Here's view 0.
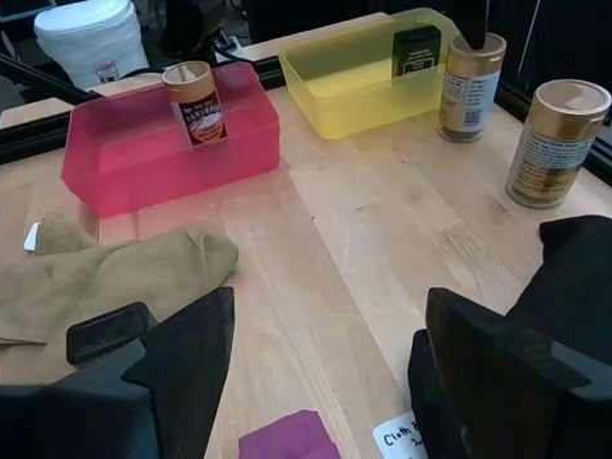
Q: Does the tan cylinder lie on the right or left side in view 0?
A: right
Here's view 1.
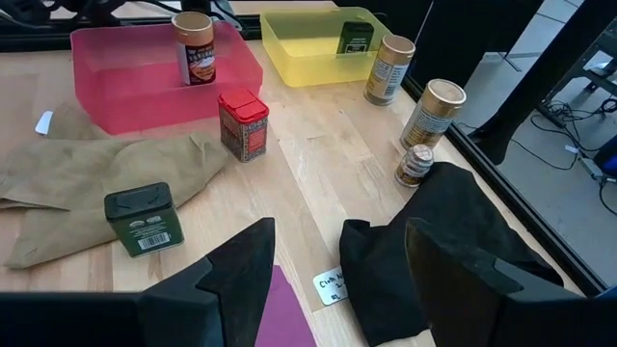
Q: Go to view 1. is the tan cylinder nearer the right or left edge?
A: left
